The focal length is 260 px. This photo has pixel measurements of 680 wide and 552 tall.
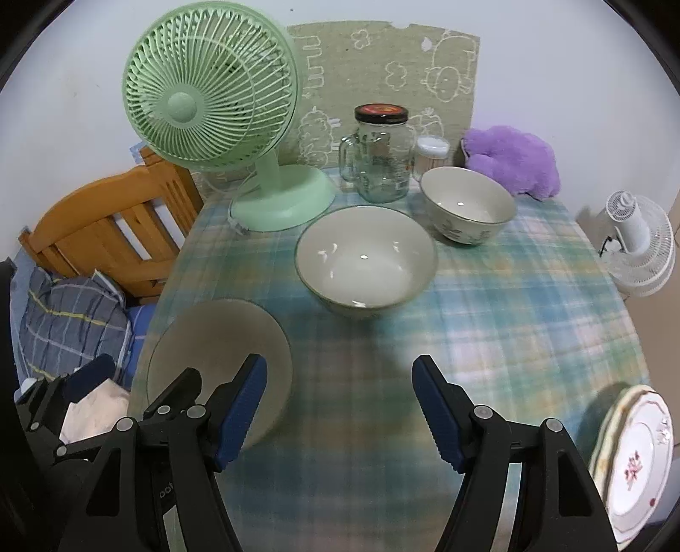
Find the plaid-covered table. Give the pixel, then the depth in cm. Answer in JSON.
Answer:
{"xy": [490, 324], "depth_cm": 24.1}

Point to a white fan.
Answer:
(640, 243)

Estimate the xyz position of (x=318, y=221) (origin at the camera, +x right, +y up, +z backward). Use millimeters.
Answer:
(-21, 53, -254)

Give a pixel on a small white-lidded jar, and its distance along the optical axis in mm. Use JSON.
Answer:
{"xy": [432, 155], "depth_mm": 364}

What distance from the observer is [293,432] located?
0.628 ft

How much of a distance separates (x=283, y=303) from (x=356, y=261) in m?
0.090

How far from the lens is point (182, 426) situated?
6.1cm

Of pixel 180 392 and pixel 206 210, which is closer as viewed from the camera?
pixel 180 392

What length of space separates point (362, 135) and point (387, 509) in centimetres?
40.2

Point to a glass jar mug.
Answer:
[382, 157]

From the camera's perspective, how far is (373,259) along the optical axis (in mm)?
271

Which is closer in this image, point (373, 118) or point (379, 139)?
point (373, 118)

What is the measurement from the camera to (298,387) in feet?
0.714

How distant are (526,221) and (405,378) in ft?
1.086

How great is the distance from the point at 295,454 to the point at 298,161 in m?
0.458

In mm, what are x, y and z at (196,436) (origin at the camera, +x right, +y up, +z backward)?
(-43, -47, -59)

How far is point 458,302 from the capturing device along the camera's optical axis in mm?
262

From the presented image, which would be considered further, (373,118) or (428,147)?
(428,147)

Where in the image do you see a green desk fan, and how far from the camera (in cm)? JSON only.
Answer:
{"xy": [221, 127], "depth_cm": 20.6}

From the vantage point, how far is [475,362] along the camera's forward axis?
21.7 cm

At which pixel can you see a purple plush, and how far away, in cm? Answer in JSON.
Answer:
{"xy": [512, 164], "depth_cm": 35.3}

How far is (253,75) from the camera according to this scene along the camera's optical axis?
0.168 meters

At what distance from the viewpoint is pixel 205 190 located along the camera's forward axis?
1.603ft
